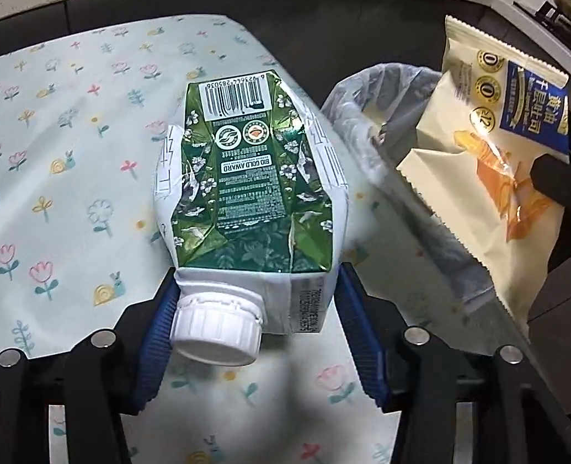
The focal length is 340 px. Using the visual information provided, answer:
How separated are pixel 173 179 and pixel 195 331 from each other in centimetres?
6.3

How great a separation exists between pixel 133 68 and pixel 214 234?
0.737 feet

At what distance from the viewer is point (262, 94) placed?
0.456ft

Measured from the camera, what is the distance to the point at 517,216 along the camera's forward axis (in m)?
0.14

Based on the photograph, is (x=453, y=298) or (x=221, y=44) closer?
(x=453, y=298)

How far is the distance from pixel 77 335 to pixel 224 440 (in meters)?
0.09

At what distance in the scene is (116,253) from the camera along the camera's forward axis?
0.17 m

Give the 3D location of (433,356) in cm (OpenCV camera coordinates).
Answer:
(3.6, 3.1, 7.4)

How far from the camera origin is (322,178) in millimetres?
123

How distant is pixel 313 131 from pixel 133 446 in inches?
6.44

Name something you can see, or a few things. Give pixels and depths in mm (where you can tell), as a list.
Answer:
- crushed green-and-white carton (251, 206): 118 mm
- wrapper (489, 156)
- bin (367, 101)

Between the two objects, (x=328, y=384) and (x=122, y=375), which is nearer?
(x=122, y=375)

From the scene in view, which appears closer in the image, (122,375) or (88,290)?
(122,375)

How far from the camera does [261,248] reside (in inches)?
4.34

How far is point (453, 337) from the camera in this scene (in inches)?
7.22

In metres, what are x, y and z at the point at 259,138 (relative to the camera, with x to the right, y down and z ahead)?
(-0.010, -0.037, 0.131)

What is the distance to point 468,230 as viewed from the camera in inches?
4.90

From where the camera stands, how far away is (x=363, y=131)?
0.24 metres
